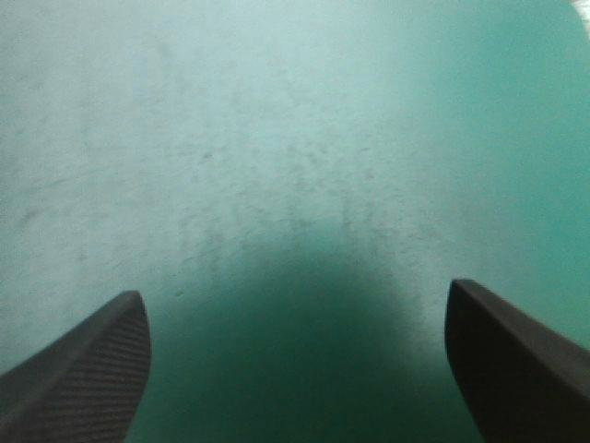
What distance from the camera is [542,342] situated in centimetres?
8.5

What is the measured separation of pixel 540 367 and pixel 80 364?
0.08 meters

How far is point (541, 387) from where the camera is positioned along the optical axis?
0.255ft

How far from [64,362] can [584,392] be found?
8.6cm

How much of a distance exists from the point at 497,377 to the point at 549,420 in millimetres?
18

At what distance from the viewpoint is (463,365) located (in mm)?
109

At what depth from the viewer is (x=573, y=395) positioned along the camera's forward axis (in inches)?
2.72

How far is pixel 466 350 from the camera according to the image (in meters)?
0.11

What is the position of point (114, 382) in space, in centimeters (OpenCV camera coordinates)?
(-3.8, 4.0, 9.9)

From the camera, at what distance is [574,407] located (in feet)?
0.23

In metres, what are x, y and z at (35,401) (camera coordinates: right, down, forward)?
(-0.040, 0.031, 0.071)

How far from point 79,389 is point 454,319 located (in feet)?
0.28

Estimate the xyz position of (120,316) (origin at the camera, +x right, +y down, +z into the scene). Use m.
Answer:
(-0.038, 0.026, 0.102)

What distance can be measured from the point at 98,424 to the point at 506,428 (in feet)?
0.27

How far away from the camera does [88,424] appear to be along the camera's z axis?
8.9 centimetres

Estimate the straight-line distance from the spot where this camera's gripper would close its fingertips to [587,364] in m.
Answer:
0.06

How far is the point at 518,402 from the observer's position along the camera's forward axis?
8.6 cm

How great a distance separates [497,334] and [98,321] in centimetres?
8.3

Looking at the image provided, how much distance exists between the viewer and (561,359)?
0.257 ft
